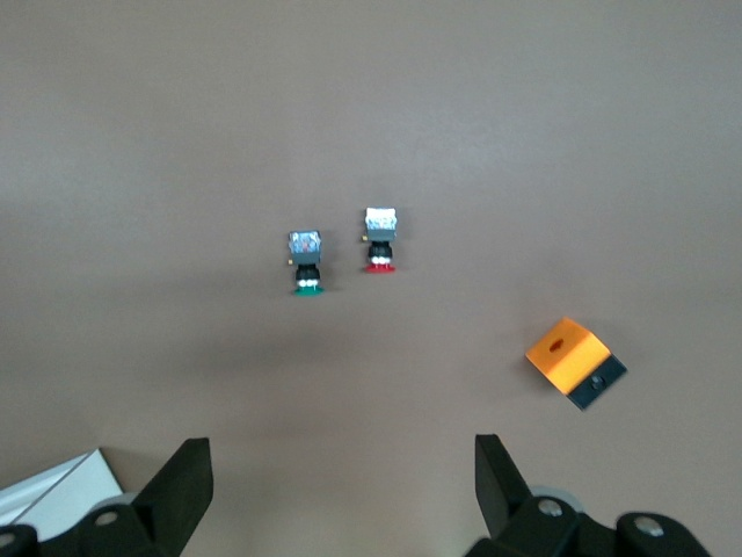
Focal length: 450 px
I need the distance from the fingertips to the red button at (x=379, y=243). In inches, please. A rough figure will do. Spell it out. Fifteen inches.
